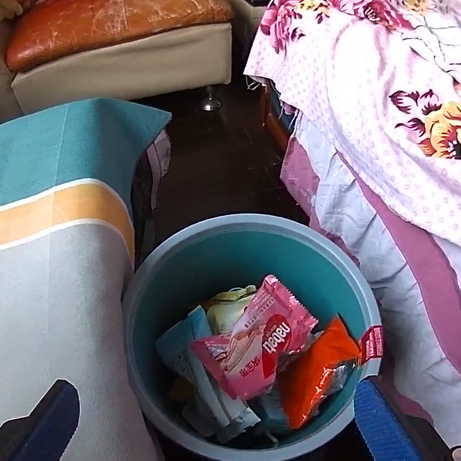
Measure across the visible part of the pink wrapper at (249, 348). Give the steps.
True size ≈ 11.0 cm
Opposite edges: (215, 379), (300, 303)
Apparent size = √((300 − 215)² + (379 − 303)²) = 114 px
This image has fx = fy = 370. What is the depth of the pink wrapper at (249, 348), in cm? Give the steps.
Depth = focal length × true size ÷ apparent size = 370 × 11.0 ÷ 114 = 35.7 cm
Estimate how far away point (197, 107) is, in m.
1.162
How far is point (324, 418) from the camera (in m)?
0.315
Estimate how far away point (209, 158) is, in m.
1.043
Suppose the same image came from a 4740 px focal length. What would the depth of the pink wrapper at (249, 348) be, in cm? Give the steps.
Depth = focal length × true size ÷ apparent size = 4740 × 11.0 ÷ 114 = 457.4 cm
